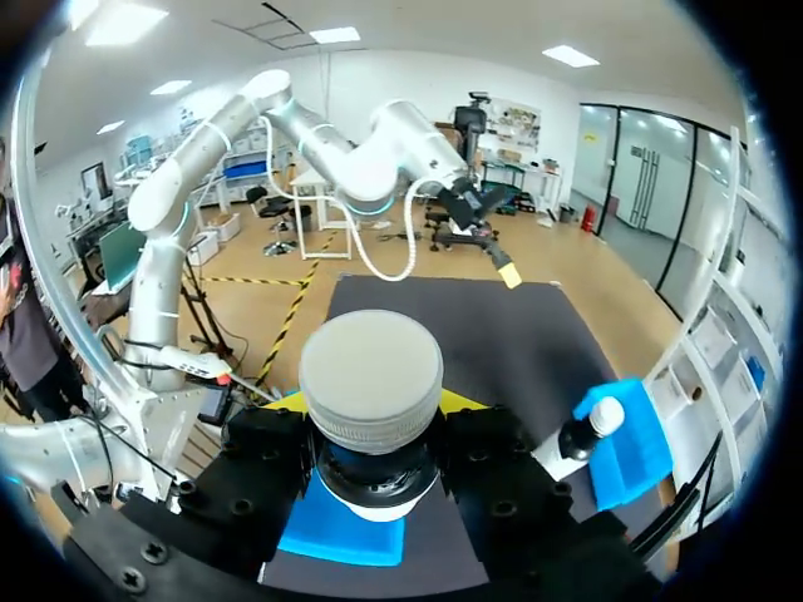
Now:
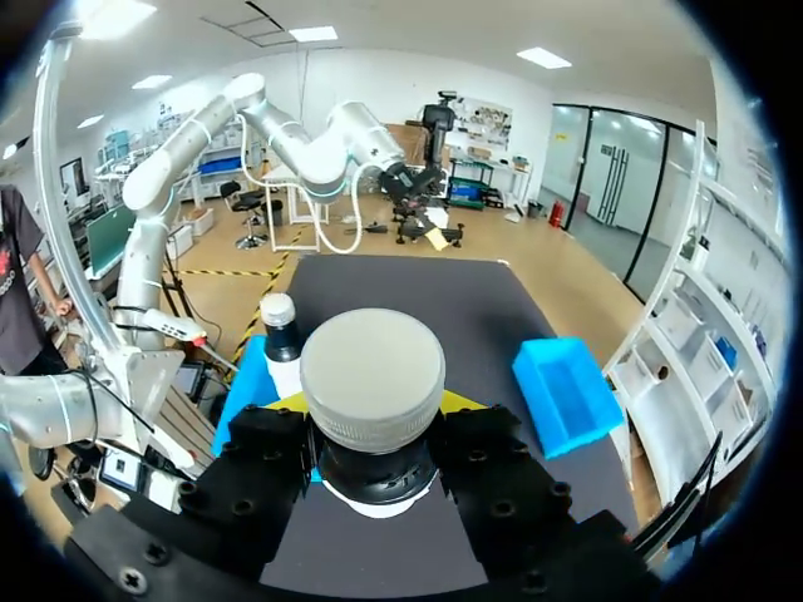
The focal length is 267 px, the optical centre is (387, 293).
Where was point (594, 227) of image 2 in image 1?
[625, 232]
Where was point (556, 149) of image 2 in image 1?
[585, 151]
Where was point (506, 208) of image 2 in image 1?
[538, 213]
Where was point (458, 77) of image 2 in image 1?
[484, 77]
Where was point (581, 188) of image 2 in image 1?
[612, 192]
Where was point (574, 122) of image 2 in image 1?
[601, 122]
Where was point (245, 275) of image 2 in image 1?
[273, 283]
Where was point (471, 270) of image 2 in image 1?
[525, 294]
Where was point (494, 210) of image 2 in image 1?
[527, 214]
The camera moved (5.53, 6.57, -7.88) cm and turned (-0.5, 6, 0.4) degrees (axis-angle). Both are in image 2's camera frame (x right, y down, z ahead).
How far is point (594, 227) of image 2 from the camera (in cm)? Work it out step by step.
In image 1: (625, 232)
Lens distortion: too large to triangulate
Depth ≈ 318.3 cm
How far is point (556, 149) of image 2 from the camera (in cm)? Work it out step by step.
In image 1: (585, 151)
Lens distortion: too large to triangulate
Depth ≈ 363.5 cm
